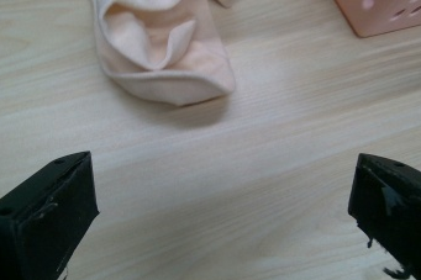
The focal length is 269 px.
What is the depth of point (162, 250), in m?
0.143
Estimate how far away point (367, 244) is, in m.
0.151
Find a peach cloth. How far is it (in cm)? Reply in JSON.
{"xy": [163, 51], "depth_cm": 17.0}
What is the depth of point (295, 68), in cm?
18.5
